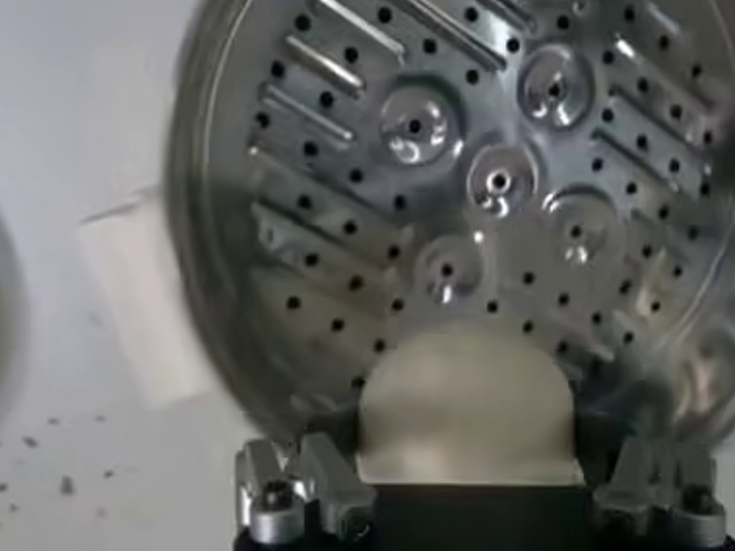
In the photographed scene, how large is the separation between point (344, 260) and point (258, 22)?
0.114 m

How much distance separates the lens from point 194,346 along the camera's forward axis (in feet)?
0.845

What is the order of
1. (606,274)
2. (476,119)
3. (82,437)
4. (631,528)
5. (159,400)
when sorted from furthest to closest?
(82,437) > (606,274) > (476,119) > (159,400) > (631,528)

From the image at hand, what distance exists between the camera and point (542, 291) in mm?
331

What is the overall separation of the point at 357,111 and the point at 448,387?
141 millimetres

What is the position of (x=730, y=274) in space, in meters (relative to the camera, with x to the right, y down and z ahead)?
(0.198, -0.001, 0.327)

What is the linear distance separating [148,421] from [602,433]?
36.3cm

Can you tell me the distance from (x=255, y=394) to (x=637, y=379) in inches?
8.42

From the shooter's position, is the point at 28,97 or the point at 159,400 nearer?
the point at 159,400

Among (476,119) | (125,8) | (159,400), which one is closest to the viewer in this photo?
(159,400)

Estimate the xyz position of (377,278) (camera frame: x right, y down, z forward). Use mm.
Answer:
(6, 1, 322)

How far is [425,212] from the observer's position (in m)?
0.315

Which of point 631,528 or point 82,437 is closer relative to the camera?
point 631,528

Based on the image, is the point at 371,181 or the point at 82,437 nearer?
the point at 371,181

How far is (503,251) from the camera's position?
0.323 metres

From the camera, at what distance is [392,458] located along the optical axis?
22.6cm

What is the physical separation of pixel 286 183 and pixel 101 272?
0.091m

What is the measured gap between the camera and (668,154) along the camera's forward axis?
0.322 meters

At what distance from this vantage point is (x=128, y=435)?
0.479 meters

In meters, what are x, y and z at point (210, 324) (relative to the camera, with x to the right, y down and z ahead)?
(-0.058, 0.018, 0.245)

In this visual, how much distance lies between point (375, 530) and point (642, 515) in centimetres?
6.2

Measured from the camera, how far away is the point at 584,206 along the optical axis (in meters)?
0.323

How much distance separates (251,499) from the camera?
0.152m
